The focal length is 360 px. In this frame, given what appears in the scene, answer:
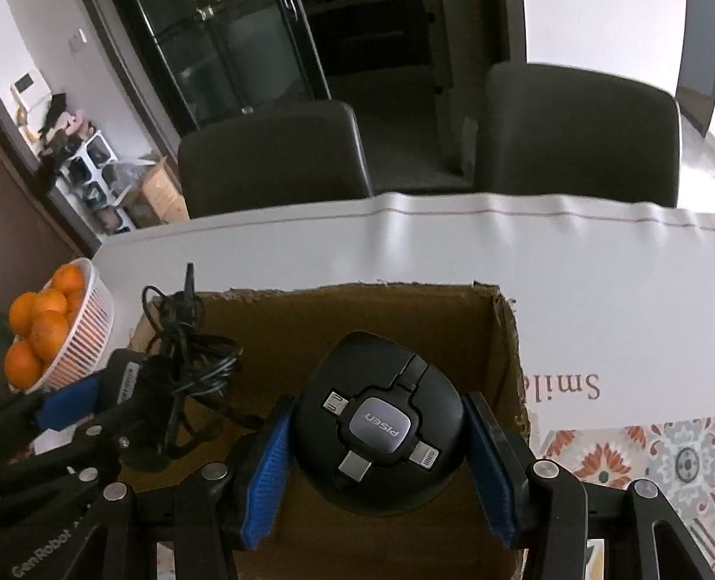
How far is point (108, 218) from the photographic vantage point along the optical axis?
4.991 ft

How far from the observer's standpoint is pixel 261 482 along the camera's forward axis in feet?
0.244

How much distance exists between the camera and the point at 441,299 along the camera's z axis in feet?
0.552

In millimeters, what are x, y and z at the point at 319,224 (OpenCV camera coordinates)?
(-51, -87, 467)

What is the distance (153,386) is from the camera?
13.3 cm

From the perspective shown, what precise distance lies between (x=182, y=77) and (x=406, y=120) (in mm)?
1320

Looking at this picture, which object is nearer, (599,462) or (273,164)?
(599,462)

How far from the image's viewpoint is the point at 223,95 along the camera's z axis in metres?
1.308

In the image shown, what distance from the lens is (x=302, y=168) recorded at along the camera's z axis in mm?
513

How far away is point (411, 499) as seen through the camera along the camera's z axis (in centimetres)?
8.8

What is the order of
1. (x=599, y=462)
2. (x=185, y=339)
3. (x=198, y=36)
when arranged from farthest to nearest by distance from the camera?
(x=198, y=36), (x=599, y=462), (x=185, y=339)

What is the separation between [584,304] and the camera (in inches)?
11.88

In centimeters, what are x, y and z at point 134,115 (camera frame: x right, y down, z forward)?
(-103.5, -81.5, 127.3)

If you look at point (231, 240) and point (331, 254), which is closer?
point (331, 254)

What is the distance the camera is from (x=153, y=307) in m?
0.219

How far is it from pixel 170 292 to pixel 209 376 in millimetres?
382

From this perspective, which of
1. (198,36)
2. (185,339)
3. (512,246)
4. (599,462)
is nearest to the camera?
(185,339)

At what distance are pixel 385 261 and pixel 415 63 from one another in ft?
9.278

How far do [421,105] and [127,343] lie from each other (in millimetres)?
2237

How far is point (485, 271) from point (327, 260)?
0.594 feet

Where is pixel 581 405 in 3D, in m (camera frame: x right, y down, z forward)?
(0.188, 0.096, 0.247)

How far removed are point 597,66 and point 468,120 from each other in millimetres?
619

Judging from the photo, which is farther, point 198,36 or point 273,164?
point 198,36
